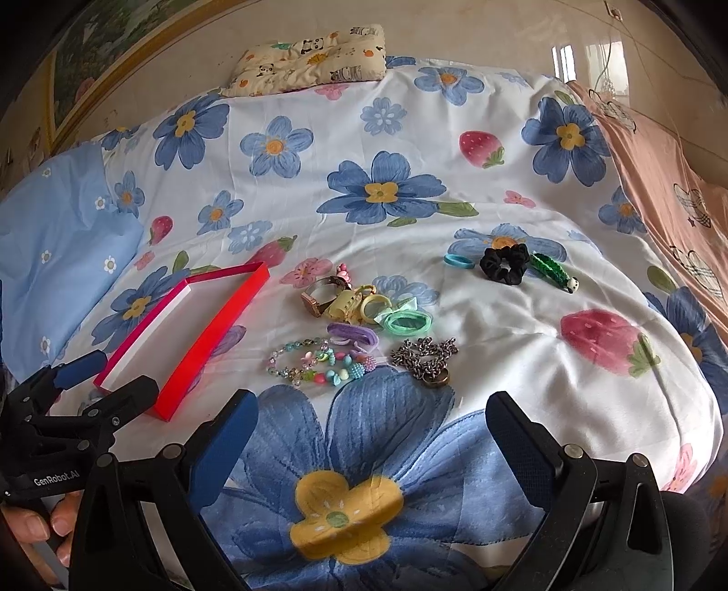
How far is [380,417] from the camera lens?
0.645 feet

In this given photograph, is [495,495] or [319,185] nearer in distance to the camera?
[495,495]

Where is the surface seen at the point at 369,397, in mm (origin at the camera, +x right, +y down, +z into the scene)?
(0, 67, 211)

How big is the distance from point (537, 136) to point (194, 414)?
33.65 inches

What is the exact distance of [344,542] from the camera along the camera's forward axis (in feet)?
0.422

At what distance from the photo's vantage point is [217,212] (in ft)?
2.034

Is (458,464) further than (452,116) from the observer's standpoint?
No

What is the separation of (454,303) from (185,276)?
52.4 centimetres

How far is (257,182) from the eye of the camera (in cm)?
60.5

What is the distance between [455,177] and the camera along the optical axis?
22.85 inches

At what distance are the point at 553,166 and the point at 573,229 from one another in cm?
19.5

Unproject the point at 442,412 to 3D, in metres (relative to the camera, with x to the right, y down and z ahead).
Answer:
(0.050, 0.070, 0.180)

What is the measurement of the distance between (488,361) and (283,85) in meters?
0.754

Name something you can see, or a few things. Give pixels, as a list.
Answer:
- black scrunchie [504, 263]
- metal chain [426, 359]
- beaded bracelet [319, 364]

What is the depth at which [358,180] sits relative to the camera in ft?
2.001

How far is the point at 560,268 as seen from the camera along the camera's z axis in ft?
0.987

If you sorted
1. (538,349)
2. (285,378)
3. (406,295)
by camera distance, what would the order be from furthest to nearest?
(406,295)
(285,378)
(538,349)

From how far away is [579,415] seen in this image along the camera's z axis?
0.521 ft
